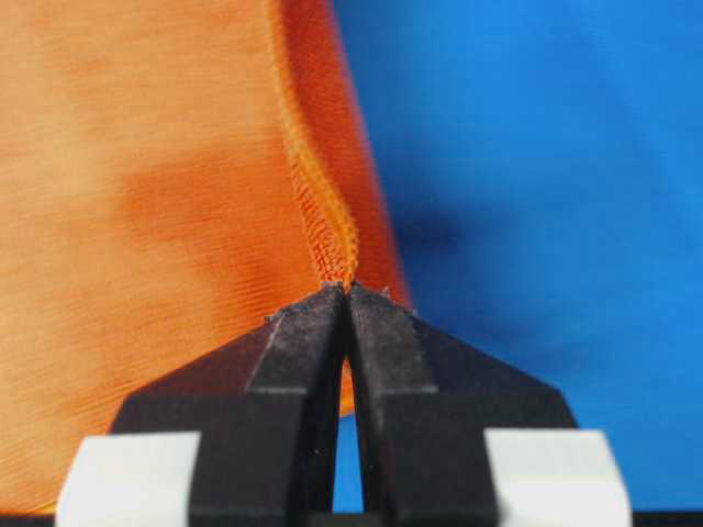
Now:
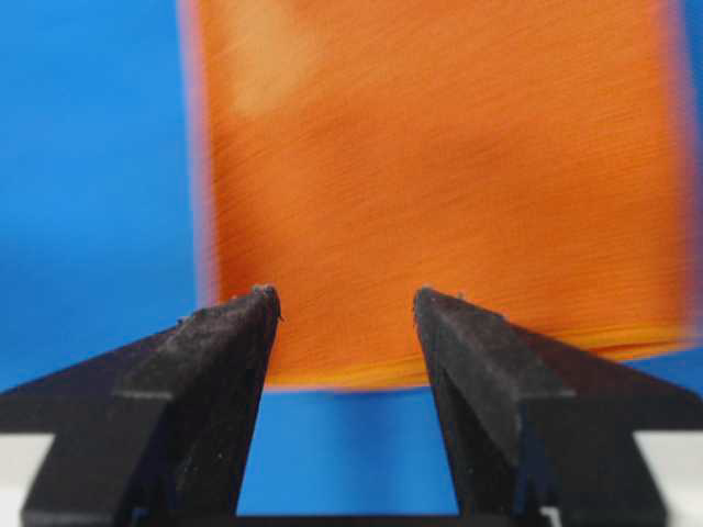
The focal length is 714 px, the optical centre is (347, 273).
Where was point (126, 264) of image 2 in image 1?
out of view
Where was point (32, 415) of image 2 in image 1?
on the gripper
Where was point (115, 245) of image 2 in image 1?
out of view
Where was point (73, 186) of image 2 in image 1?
out of view
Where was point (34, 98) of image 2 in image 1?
out of view
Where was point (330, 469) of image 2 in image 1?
out of view
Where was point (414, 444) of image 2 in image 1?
out of view
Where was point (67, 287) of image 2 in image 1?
out of view
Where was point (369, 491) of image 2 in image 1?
out of view
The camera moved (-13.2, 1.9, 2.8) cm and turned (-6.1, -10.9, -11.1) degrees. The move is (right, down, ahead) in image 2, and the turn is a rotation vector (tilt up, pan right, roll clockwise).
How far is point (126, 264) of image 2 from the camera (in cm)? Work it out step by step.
Match in image 1: out of view, so can't triangulate
Depth ≈ 25.2 cm
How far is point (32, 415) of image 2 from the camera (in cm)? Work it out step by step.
Match in image 1: it moves with the camera, so can't triangulate
Depth ≈ 8.3 cm
